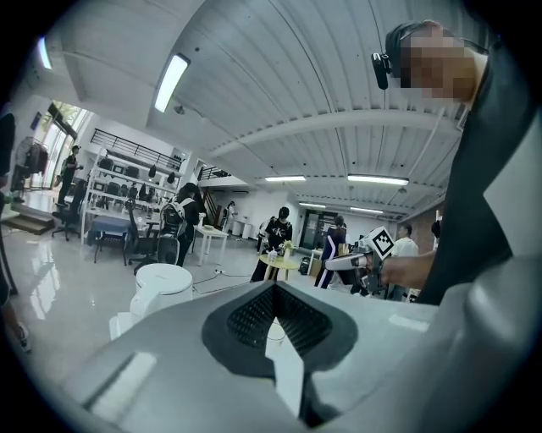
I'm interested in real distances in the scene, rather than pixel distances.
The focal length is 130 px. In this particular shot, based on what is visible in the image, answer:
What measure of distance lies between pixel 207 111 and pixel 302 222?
14.664 ft

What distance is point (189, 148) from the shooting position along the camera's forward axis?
279.6 centimetres

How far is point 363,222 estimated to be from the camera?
4272 mm

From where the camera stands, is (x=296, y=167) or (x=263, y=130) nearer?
(x=263, y=130)

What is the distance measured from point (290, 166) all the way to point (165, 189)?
9.957 ft

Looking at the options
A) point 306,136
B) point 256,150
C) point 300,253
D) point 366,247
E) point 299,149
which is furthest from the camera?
point 300,253

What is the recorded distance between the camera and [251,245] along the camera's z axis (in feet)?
15.716

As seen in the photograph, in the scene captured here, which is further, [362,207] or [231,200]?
[231,200]

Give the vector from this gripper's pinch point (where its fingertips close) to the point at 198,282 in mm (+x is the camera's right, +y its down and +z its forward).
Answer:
(-1201, 1004, 1678)

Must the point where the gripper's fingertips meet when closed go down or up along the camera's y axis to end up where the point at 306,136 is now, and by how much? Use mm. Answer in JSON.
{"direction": "up", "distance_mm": 1492}

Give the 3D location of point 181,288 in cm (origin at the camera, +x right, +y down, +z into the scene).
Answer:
(-18.5, 14.7, 21.1)

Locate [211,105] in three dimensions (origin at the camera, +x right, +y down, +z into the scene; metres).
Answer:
(-0.992, -1.838, 1.579)

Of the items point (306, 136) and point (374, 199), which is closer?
point (306, 136)

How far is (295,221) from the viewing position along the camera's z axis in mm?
4730

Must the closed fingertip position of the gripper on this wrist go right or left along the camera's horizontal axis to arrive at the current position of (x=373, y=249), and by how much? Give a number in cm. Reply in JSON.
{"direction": "right", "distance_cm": 24.4}

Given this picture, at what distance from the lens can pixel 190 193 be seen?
5.407 feet

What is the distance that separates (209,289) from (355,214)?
5108mm

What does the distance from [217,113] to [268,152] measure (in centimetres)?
139.9

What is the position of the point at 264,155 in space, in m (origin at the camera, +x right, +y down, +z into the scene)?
(-0.182, -1.540, 2.980)

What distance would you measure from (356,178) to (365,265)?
254.5 cm

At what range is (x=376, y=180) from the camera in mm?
2013

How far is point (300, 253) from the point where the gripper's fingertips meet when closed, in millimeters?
4923

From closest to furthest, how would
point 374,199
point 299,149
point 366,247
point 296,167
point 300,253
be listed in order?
point 366,247 → point 299,149 → point 296,167 → point 374,199 → point 300,253

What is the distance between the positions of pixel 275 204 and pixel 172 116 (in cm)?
382.1

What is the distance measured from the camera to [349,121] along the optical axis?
4.186 ft

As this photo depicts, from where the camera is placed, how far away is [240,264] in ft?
10.053

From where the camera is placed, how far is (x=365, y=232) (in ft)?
13.793
